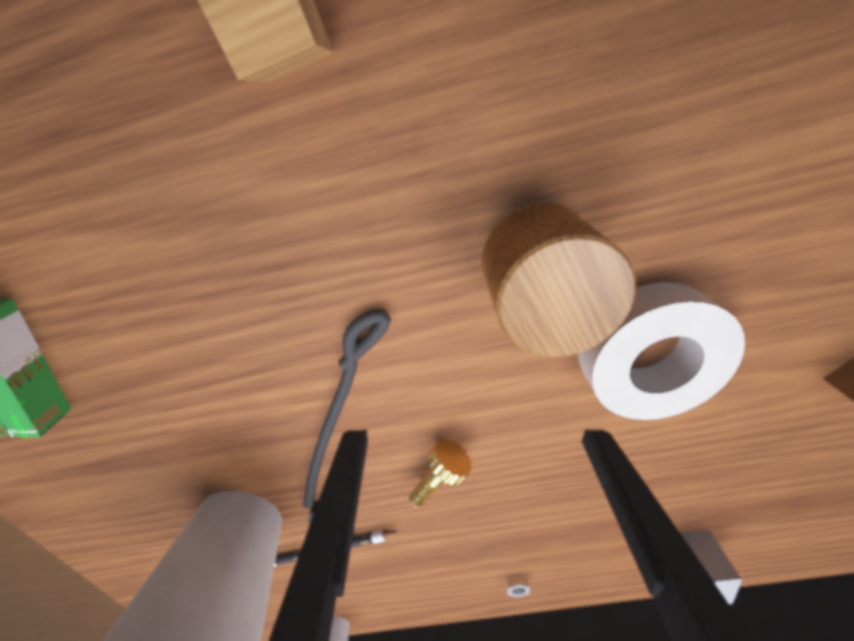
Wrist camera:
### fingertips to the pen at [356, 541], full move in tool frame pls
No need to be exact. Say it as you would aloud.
Left: six centimetres, then down: seventeen centimetres, then forward: six centimetres.

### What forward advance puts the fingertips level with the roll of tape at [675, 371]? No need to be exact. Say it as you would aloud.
Six centimetres.

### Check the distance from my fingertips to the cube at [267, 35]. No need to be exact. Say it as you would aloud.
Thirteen centimetres.

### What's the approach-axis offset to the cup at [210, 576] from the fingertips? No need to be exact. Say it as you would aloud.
Two centimetres.

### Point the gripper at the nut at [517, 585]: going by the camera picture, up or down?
Down.

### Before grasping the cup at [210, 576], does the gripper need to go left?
Yes.

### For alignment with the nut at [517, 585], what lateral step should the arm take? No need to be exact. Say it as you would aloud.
Right: five centimetres.

